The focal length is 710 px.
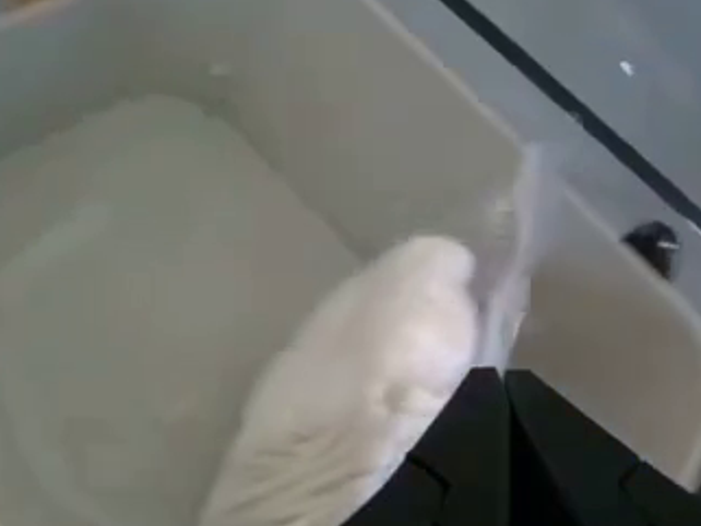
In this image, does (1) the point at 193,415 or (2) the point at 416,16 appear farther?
(2) the point at 416,16

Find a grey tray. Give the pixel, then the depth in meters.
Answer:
(73, 308), 0.207 meters

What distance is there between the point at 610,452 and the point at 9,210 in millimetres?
190

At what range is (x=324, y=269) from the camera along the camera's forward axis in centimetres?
23.5

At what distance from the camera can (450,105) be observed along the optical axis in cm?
18.4

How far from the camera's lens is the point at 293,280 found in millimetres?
231

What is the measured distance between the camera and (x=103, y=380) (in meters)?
0.201

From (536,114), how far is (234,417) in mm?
1515

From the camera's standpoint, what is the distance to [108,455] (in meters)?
0.193

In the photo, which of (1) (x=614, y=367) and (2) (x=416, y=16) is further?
(2) (x=416, y=16)

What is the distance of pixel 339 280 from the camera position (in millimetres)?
235

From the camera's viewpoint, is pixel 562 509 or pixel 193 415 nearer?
pixel 562 509

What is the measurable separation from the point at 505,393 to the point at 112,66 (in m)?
0.173

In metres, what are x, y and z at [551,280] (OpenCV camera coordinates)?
(0.055, 0.005, 0.189)

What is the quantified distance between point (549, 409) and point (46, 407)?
0.149 meters

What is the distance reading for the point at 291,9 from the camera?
201 mm

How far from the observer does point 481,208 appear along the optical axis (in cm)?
19.1

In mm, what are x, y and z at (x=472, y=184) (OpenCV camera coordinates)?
(34, -22, 193)
